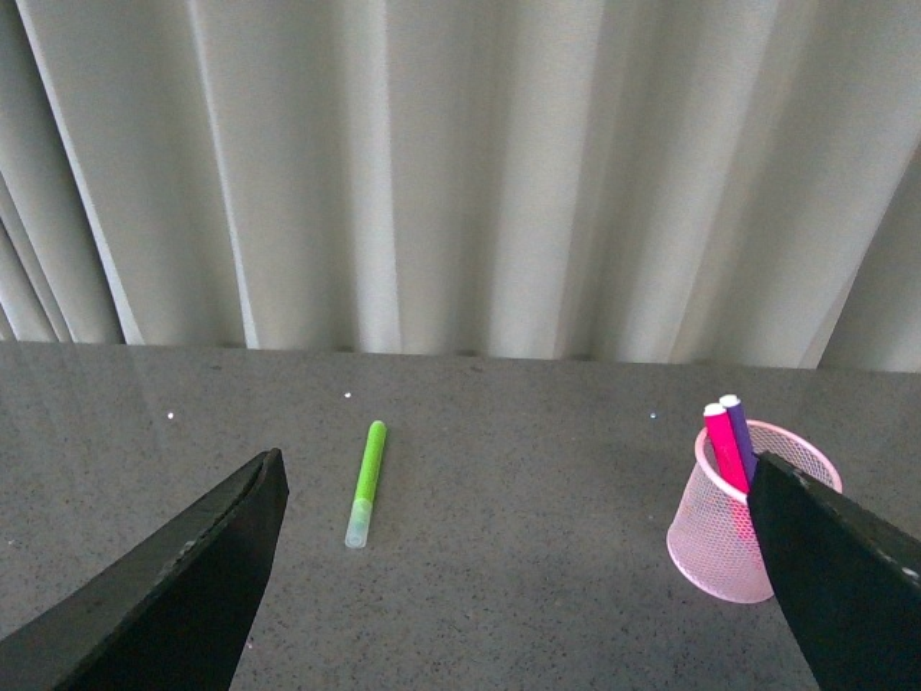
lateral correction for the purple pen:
16.3 centimetres to the right
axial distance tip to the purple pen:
22.0 centimetres
